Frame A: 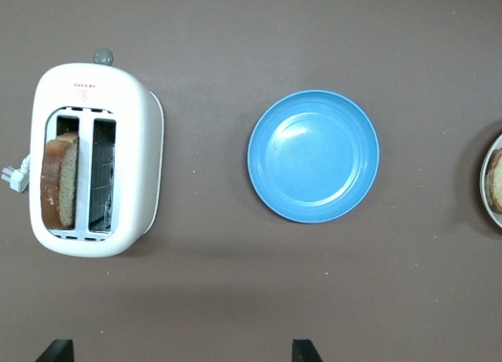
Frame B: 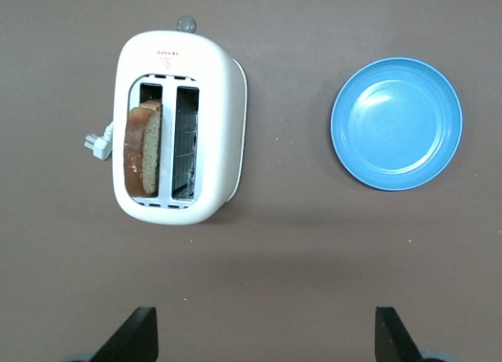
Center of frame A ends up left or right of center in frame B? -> right
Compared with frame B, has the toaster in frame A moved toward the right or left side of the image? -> left
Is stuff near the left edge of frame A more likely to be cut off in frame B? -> no
